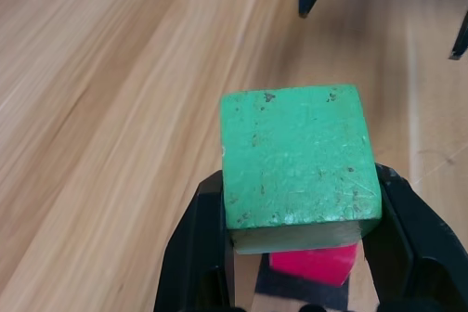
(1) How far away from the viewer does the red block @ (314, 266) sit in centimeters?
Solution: About 18.1 centimeters
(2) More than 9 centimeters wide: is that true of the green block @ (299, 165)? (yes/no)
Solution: No
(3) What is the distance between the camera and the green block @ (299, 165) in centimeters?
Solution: About 9.5 centimeters
